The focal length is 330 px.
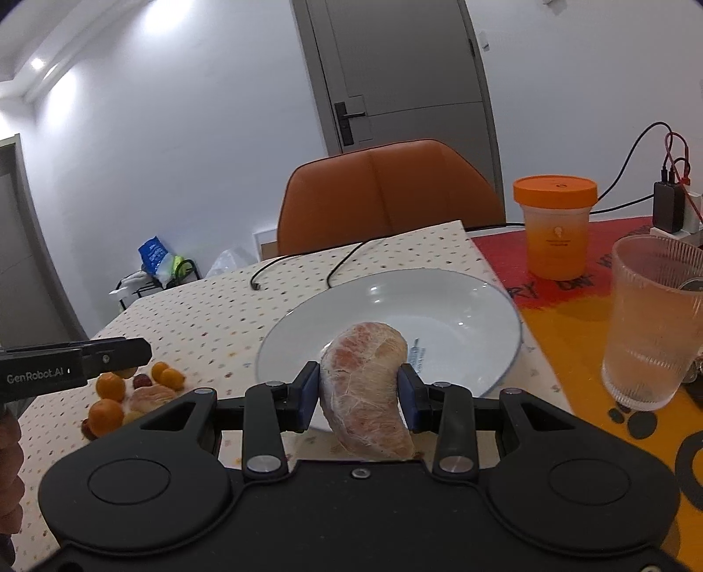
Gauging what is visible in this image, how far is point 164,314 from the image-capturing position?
491mm

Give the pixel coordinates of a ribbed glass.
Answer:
(650,326)

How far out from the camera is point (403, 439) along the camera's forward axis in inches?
4.17

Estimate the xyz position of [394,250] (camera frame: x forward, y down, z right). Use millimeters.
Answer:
(483, -61, 49)

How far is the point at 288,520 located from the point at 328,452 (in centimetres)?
17.2

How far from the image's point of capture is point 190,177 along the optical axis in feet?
5.416

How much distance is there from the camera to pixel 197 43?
1.287 metres

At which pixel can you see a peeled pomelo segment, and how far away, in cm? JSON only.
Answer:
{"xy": [367, 396], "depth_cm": 11.6}

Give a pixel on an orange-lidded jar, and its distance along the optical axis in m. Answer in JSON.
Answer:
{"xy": [556, 229], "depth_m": 0.298}

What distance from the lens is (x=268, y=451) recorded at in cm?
6.1

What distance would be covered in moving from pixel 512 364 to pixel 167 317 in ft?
1.664

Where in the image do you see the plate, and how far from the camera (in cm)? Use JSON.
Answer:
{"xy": [483, 308], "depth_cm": 26.1}

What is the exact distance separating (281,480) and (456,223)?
526 millimetres

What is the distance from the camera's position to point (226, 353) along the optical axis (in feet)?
1.094

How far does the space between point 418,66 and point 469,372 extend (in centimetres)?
164.6

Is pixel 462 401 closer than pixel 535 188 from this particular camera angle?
Yes

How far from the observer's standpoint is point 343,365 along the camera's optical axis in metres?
0.126

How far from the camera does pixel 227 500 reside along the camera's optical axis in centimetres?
4.4

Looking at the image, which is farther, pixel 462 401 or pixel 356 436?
pixel 356 436

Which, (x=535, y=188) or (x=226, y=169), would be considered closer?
(x=535, y=188)

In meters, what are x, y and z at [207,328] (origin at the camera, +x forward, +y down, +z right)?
(0.398, 0.049, -0.203)

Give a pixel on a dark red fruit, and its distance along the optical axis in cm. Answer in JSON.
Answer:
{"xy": [141, 381], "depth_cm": 28.7}
